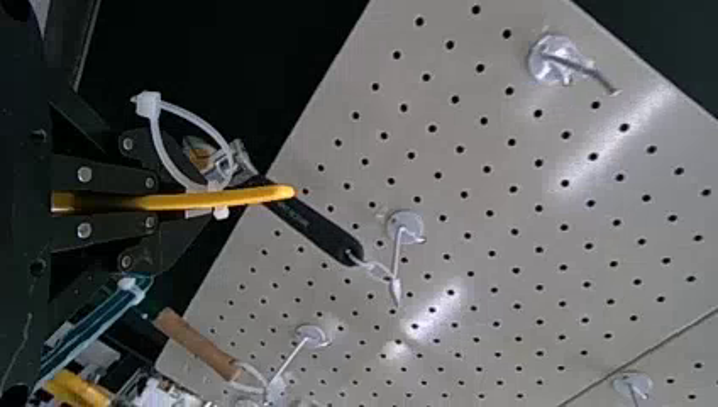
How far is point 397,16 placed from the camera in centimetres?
27.7

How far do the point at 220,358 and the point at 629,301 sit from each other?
377mm

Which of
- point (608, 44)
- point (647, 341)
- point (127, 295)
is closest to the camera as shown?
point (127, 295)

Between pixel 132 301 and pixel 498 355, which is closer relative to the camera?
pixel 132 301

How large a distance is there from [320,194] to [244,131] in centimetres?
10.4

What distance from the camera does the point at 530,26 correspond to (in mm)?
265

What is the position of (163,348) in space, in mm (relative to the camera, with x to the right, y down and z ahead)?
(-287, 214, 532)

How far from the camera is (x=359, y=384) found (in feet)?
1.431

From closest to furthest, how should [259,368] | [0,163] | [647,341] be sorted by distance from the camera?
[0,163] → [647,341] → [259,368]

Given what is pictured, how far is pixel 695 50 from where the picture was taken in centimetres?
27.6

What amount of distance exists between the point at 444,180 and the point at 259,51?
0.679 ft

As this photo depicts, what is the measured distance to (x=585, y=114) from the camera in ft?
0.921

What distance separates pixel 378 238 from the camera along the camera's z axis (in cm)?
35.4

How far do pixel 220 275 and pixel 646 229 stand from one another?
41.4 centimetres

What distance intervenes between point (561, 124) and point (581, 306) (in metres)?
0.178

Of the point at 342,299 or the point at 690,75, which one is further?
the point at 342,299

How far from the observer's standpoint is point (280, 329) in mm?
425

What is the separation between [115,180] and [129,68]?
13.05 inches

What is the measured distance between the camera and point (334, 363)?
430 millimetres

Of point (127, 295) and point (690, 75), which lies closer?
point (127, 295)

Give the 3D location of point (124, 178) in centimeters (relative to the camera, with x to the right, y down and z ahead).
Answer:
(-7.2, -0.7, 11.1)

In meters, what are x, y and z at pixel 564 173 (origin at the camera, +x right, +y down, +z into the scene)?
(0.169, -0.023, 0.300)

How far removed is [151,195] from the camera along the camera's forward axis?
0.398 feet
